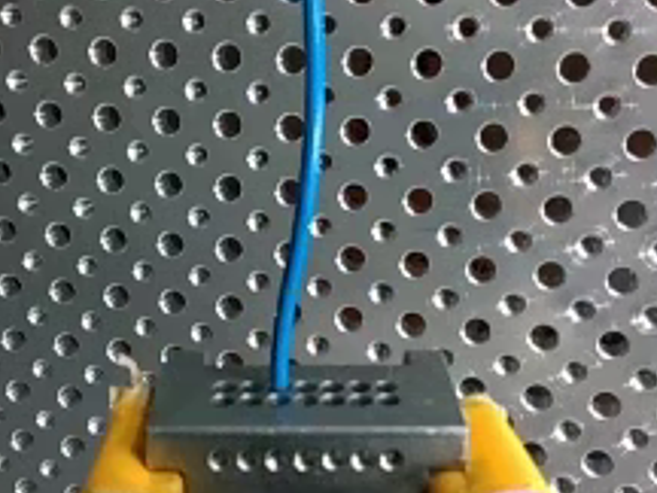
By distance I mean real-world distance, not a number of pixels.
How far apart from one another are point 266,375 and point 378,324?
0.516 feet

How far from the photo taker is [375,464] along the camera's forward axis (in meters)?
0.125

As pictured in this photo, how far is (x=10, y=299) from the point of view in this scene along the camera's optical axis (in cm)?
31.5

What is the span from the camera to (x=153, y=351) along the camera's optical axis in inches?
12.21

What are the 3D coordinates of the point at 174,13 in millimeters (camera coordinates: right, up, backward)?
(-46, 70, -277)

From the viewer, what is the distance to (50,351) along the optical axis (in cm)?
31.8

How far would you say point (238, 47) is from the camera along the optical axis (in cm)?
27.6

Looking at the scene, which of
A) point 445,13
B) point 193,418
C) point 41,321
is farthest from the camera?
point 41,321

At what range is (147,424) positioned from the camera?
0.403 feet

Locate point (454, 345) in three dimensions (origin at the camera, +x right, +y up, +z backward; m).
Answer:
(0.040, -0.031, -0.288)

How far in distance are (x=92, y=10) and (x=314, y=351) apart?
0.127 meters

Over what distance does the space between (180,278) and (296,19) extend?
91 mm

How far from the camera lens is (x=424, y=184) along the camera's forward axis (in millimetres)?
276

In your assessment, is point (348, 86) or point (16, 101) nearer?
point (348, 86)

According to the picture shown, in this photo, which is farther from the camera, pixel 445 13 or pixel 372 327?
pixel 372 327

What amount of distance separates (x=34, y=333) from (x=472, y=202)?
15.8 cm

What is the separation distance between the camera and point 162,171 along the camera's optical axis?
292 millimetres

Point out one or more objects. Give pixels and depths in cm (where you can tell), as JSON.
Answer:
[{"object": "connector", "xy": [299, 427], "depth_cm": 12.4}, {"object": "blue cable", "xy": [311, 129]}]
